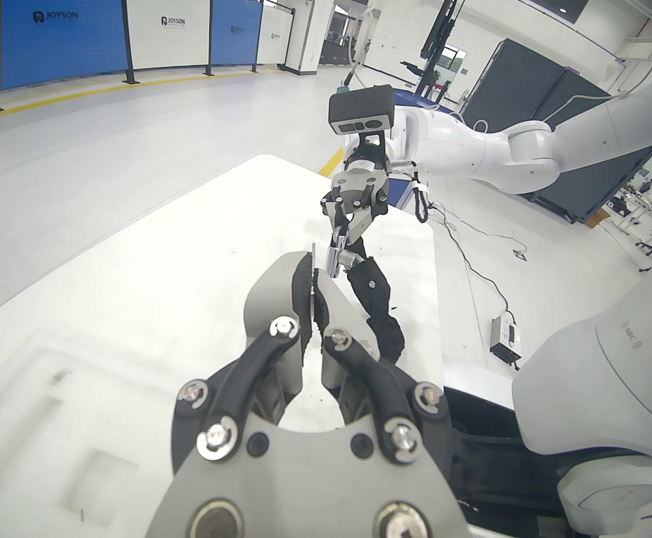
Tell me how far into the scene pixel (x=337, y=132) sits, measured from the camera.
(A) 2.7 feet
(B) 1.6 feet
(C) 0.5 feet
(D) 0.9 feet
D
depth check: pixel (x=455, y=50) vs pixel (x=195, y=438), which is farther
(A) pixel (x=195, y=438)
(B) pixel (x=455, y=50)
B
Is it pixel (x=551, y=328) or pixel (x=309, y=141) that's farther from the camera?
(A) pixel (x=309, y=141)
(B) pixel (x=551, y=328)
A
checking depth order, pixel (x=387, y=92) or pixel (x=176, y=133) nearer the camera?
(A) pixel (x=176, y=133)
(B) pixel (x=387, y=92)
B
I want to know how far pixel (x=551, y=328) is from pixel (x=337, y=132).
(A) 3.4 feet
(B) 1.6 feet
(C) 7.4 feet
(D) 0.7 feet
C
For the log: distance between pixel (x=387, y=92) and pixel (x=176, y=133)?
(A) 16.3 feet
(B) 34.2 feet
(C) 7.7 feet
C
